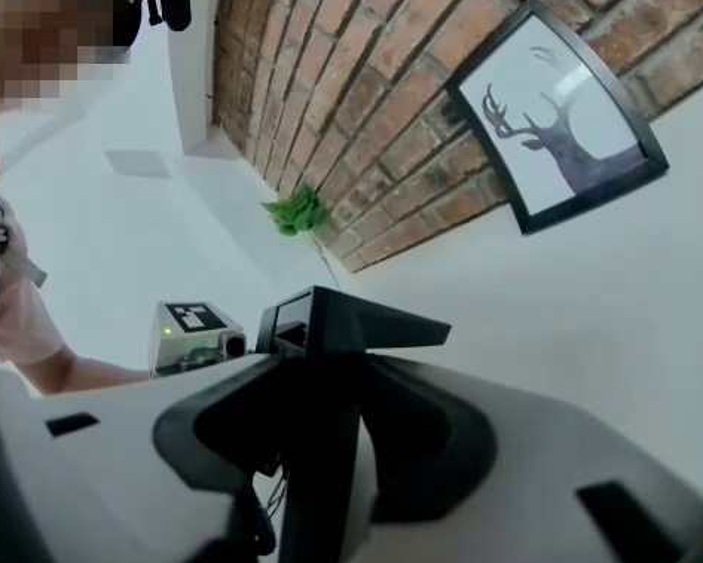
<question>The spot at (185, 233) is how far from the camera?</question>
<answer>The spot at (185, 233) sits about 589 mm away.</answer>
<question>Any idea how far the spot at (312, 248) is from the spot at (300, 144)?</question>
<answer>I get 311 mm.</answer>
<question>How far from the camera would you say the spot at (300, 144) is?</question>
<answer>About 433 mm from the camera.</answer>
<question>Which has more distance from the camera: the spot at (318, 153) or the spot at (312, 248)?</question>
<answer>The spot at (312, 248) is further away.</answer>
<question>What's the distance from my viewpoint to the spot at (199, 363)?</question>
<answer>About 171 mm.</answer>
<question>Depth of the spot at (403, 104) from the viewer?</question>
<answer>263 mm or so.</answer>
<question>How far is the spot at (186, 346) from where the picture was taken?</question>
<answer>Somewhere near 168 mm.</answer>
